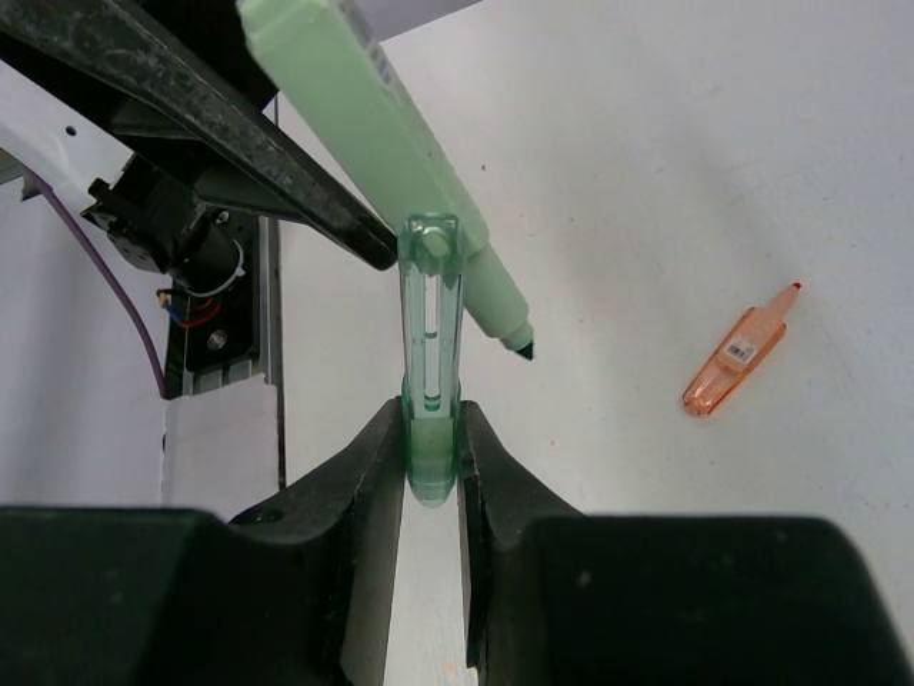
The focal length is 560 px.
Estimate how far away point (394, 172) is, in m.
0.086
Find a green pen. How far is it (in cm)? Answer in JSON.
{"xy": [433, 242], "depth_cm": 8.8}
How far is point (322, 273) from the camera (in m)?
0.506
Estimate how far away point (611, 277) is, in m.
0.421
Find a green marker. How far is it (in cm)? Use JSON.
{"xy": [312, 46], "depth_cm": 7.6}
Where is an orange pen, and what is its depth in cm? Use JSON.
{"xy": [760, 327], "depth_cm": 36.1}
